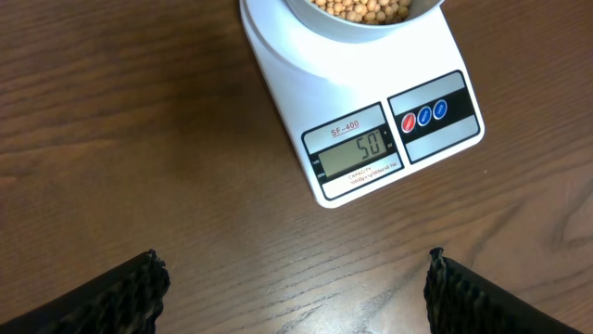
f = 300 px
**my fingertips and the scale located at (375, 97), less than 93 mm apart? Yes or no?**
No.

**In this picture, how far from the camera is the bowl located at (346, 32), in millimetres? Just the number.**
173

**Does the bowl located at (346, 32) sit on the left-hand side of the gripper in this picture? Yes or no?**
No.

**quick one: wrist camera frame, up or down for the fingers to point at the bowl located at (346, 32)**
up

